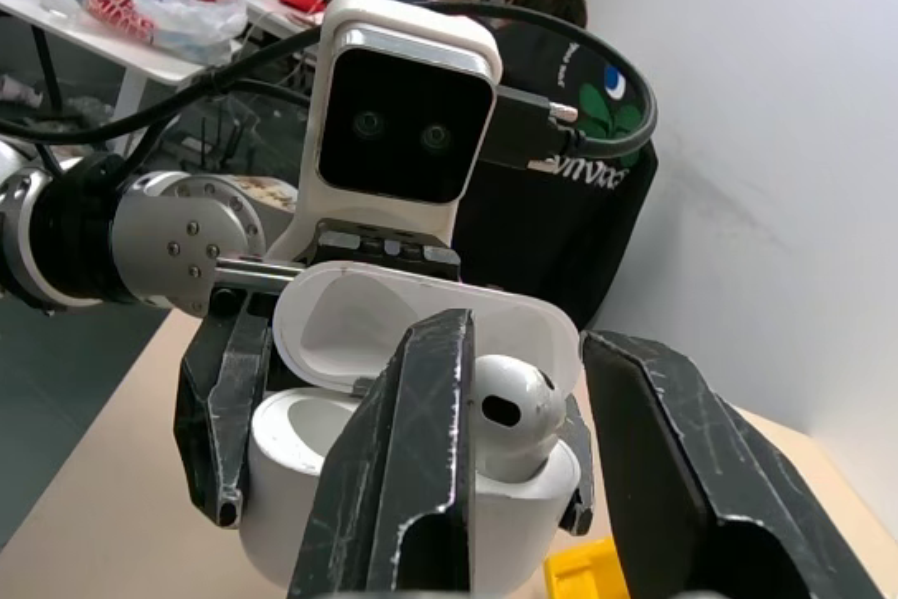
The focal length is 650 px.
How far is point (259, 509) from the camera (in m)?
0.099
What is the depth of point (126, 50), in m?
1.182
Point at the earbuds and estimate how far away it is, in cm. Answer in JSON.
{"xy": [515, 398], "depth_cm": 10.3}
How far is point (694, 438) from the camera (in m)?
0.068
